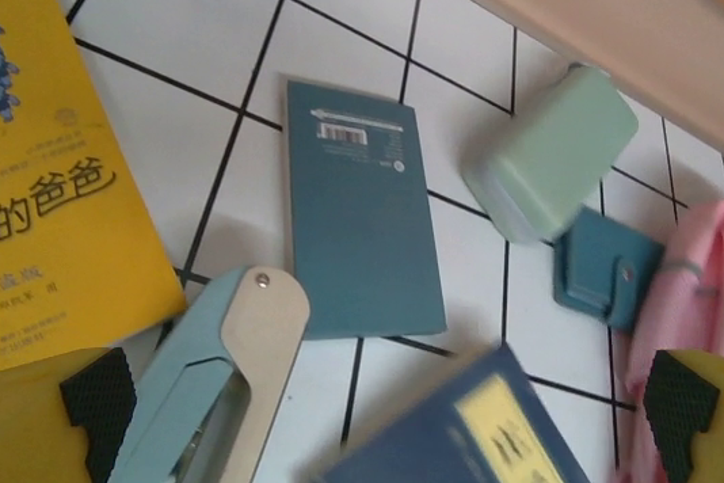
Are my fingertips within 10 centimeters of the yellow book at pixel (31,190)? (yes/no) no
